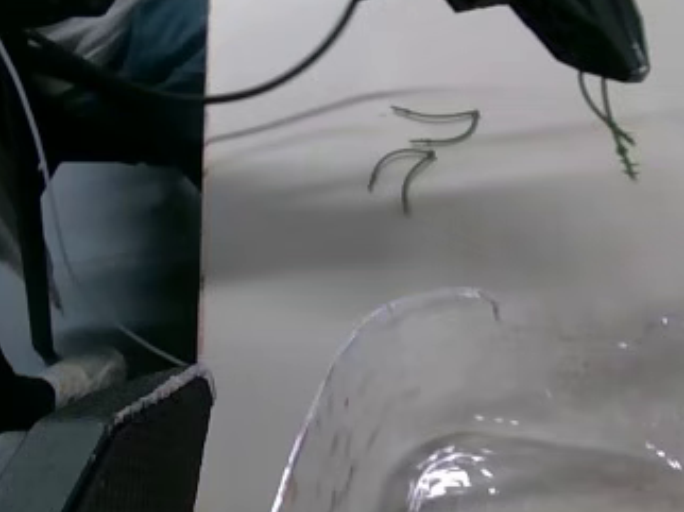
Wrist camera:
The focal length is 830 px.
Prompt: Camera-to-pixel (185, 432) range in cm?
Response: The depth is 9.2 cm.

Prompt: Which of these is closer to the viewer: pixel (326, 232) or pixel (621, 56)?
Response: Pixel (621, 56), I think.

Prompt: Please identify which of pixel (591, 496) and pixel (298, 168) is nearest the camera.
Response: Pixel (591, 496) is nearer the lens.

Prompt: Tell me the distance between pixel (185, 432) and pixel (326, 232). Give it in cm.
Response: I'd say 34.5 cm.

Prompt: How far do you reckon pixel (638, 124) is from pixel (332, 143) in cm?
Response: Somewhere around 17.1 cm.

